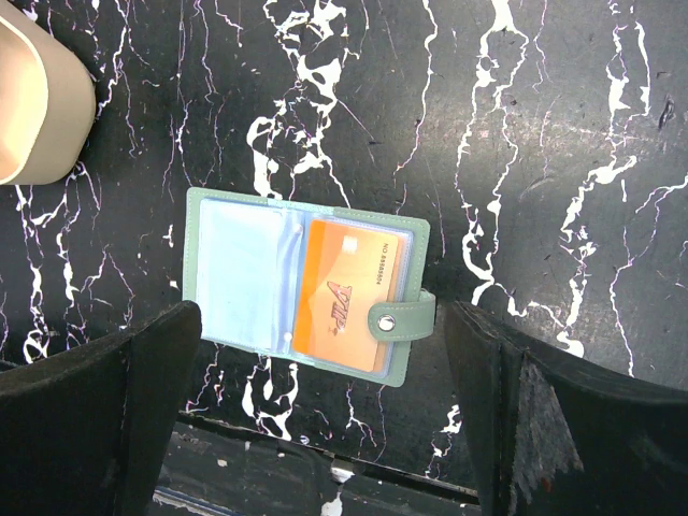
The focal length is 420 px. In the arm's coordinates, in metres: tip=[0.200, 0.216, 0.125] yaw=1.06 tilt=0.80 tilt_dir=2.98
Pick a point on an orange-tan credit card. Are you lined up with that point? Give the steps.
Orange-tan credit card: pixel (349, 260)
Spot straight below the gripper: (384, 267)
Error right in the image ≈ -0.021 m
Error up in the image ≈ 0.003 m
Image right, in the arm's axes = (cos(yaw), sin(yaw)) = (cos(1.06), sin(1.06)) = (0.489, 0.872)
Image up, in the arm's axes = (-sin(yaw), cos(yaw)) = (-0.872, 0.489)
Move = error right * image right + error up * image up = -0.021 * (0.489, 0.872) + 0.003 * (-0.872, 0.489) = (-0.013, -0.017) m
Target = tip + move = (0.200, 0.216) + (-0.013, -0.017) = (0.187, 0.199) m
Length of the move = sqrt((-0.013)^2 + (-0.017)^2) = 0.021 m
Lined up (within 0.02 m)? 0.021 >= 0.02, so no
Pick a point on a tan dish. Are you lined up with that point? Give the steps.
Tan dish: pixel (46, 86)
Spot straight below the gripper: (384, 267)
Error right in the image ≈ -0.204 m
Error up in the image ≈ 0.106 m
Image right, in the arm's axes = (cos(yaw), sin(yaw)) = (cos(1.06), sin(1.06)) = (0.489, 0.872)
Image up, in the arm's axes = (-sin(yaw), cos(yaw)) = (-0.872, 0.489)
Move = error right * image right + error up * image up = -0.204 * (0.489, 0.872) + 0.106 * (-0.872, 0.489) = (-0.192, -0.126) m
Target = tip + move = (0.200, 0.216) + (-0.192, -0.126) = (0.008, 0.090) m
Length of the move = sqrt((-0.192)^2 + (-0.126)^2) = 0.230 m
Lined up (within 0.02 m)? 0.230 >= 0.02, so no
